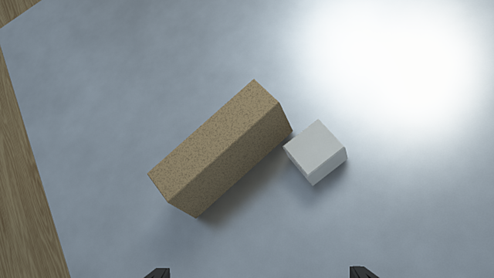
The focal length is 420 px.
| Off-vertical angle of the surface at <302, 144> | 90° |
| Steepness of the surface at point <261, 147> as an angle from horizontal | 90° |
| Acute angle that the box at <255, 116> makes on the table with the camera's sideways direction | 39° |
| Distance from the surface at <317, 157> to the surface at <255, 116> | 6.7 centimeters |
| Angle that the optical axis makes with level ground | 61° |
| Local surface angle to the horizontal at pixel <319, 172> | 89° |
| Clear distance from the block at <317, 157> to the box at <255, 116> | 1.8 centimeters |
